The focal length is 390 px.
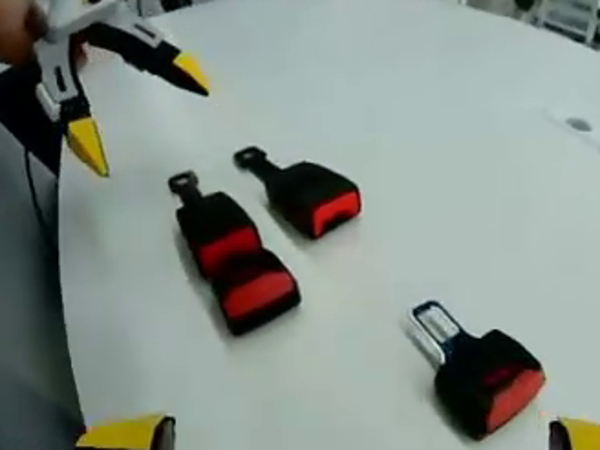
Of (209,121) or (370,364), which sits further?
(209,121)

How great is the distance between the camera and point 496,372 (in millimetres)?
169

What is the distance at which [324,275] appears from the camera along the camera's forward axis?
0.274 m

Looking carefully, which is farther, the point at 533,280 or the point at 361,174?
the point at 361,174

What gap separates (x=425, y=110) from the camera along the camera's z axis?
0.458 meters

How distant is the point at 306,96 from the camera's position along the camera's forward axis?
517 mm

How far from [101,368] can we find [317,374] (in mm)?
149

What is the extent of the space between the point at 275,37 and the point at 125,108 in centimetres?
39.6

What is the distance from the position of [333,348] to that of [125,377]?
0.139 m

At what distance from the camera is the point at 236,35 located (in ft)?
2.835

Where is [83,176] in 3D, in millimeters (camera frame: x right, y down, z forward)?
(-271, -61, 428)

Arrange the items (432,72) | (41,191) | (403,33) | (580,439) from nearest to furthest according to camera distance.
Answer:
(580,439) → (41,191) → (432,72) → (403,33)

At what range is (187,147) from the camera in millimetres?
440

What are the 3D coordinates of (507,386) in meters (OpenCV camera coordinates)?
(0.102, 0.081, 0.162)

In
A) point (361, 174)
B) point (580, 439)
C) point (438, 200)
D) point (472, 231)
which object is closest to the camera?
point (580, 439)

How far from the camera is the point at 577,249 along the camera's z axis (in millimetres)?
261

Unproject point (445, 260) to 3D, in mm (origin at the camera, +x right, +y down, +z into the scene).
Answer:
(106, 26, 271)

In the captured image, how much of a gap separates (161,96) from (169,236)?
0.368 m

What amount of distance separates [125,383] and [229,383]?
0.241ft

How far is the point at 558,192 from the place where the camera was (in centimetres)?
31.6

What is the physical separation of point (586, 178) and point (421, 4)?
98.8cm

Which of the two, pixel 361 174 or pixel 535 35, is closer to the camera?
pixel 361 174

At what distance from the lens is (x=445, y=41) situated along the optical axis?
0.716m
